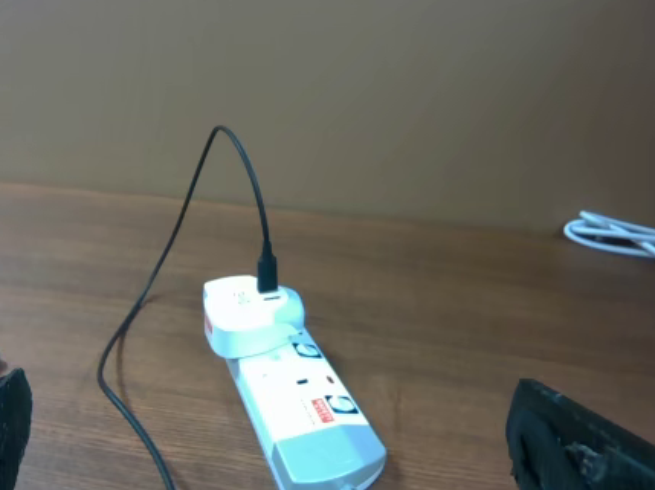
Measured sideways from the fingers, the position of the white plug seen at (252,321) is 1.3 centimetres left.
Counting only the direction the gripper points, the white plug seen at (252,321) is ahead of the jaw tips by 20.8 centimetres.
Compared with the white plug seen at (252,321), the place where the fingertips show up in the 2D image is lower.
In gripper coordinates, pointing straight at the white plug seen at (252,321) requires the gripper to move down.
